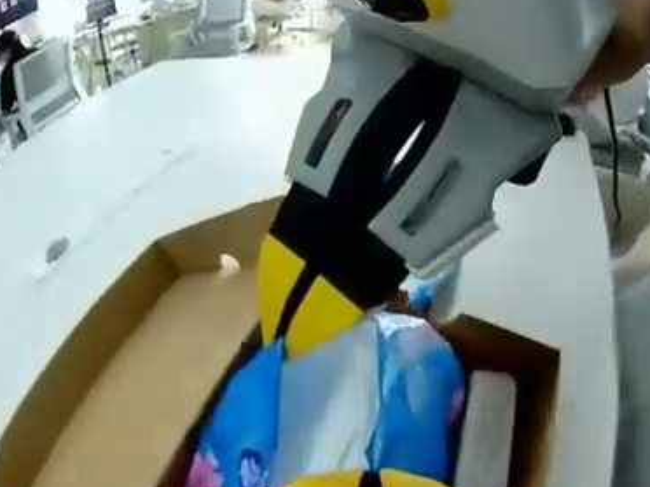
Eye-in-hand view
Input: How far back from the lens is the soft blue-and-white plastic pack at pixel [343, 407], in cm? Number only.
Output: 12.3
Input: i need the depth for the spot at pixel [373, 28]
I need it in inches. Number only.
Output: 4.0
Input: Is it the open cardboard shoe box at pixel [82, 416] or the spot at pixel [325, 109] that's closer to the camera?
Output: spot at pixel [325, 109]
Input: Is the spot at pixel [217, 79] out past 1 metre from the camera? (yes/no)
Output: no
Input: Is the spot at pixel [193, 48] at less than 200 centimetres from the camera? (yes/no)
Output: no
